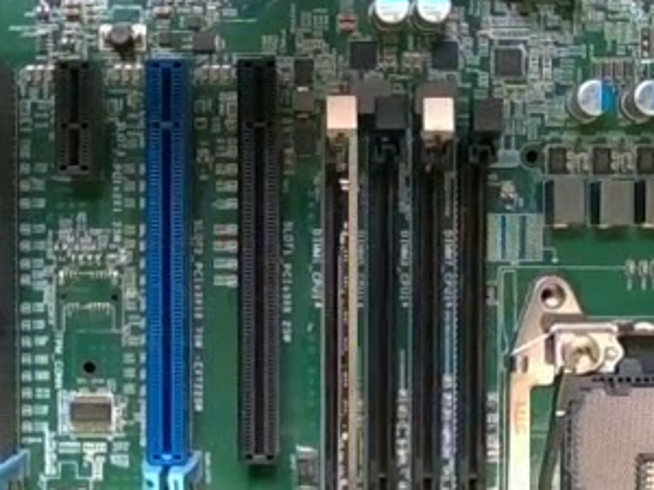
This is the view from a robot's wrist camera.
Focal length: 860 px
1. Please compute the straight-line distance between pixel <386, 16> and pixel <136, 184>. In inches, please.
2.7 inches.
2. 15 inches — is pixel <138, 77> closer than that to the camera?
Yep.
3. Please report the distance between the lens and pixel <515, 412>. In inches, please.
7.9 inches.
4. Distance of pixel <42, 327> from camera < 6 inches?
Nope.
5. Looking at this photo, what's the depth of pixel <49, 441>? In inches, please.
7.7 inches.
6. Tell me the distance from the viewpoint to pixel <1, 184>. In inches, please.
7.6 inches.
7. What's the camera depth reading for pixel <136, 184>? In inches, please.
7.8 inches.
